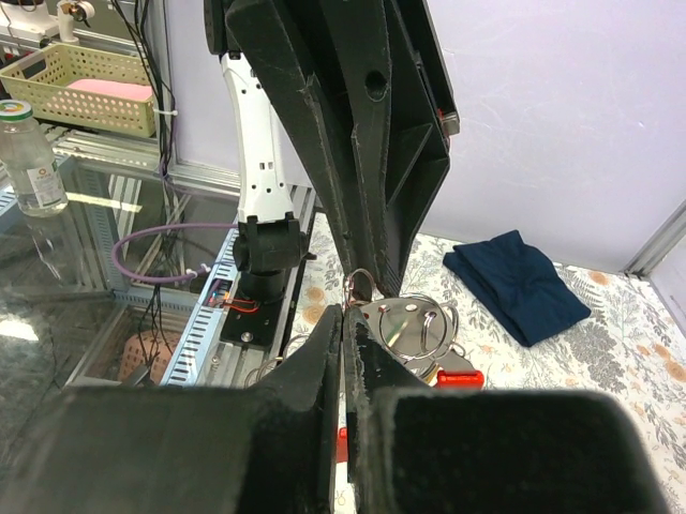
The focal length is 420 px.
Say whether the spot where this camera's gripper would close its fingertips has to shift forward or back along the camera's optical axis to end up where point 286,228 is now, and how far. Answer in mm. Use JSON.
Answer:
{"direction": "forward", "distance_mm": 377}

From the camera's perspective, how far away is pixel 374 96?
5.63 inches

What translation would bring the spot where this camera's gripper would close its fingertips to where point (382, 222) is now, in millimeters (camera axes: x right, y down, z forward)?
(14, -34, 11)

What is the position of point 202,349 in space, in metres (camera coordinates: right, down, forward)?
(-0.188, 0.114, 0.543)

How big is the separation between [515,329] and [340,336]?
626mm

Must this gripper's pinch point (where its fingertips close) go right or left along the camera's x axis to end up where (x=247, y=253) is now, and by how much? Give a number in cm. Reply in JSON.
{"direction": "left", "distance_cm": 12.4}

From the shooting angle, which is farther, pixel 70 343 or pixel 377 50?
pixel 70 343

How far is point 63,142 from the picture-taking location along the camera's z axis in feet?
2.671

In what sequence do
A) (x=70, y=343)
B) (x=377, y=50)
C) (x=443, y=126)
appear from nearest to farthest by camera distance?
(x=377, y=50), (x=443, y=126), (x=70, y=343)

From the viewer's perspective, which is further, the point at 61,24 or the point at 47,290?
the point at 61,24

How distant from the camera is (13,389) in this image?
0.464 m

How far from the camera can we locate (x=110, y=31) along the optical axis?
3.689ft

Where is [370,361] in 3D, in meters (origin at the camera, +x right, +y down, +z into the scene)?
(0.005, 0.022, 0.093)

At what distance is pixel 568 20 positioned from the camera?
0.626 metres

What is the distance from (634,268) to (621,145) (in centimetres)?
31.5

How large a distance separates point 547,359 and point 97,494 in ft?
2.351

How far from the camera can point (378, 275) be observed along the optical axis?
16.2 cm

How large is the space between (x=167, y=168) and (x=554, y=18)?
71.1 cm

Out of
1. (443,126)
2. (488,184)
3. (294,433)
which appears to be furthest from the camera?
(488,184)

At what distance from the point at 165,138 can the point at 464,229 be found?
2.040ft

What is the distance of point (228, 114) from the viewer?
76.3 centimetres

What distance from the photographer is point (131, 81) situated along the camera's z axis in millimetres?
1008

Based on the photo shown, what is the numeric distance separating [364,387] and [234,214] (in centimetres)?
73.7

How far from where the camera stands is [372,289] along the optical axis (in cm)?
16.7

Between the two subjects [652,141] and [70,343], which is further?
[652,141]

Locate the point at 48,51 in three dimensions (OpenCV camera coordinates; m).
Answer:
(-0.669, -0.472, 0.931)

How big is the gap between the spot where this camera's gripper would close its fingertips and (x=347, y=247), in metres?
0.028
